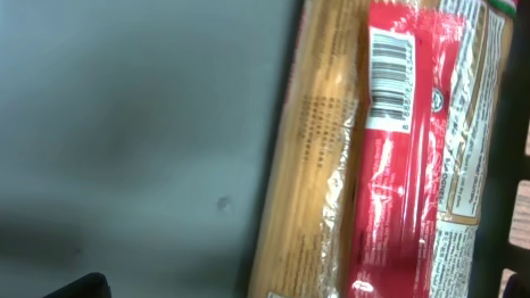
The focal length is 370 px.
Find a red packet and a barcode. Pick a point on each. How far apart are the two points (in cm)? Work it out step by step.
Red packet: at (414, 35), depth ≈ 11.9 cm
Barcode: at (391, 44), depth ≈ 11.7 cm
Offset in the image plane ≈ 0.8 cm
Depth offset = 11.9 − 11.7 = 0.2 cm
Distance = √(offset in the image plane² + depth offset²) = √(0.8² + 0.2²) = 0.8 cm
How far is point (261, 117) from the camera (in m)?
0.156
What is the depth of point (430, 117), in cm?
12.0
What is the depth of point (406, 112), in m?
0.117
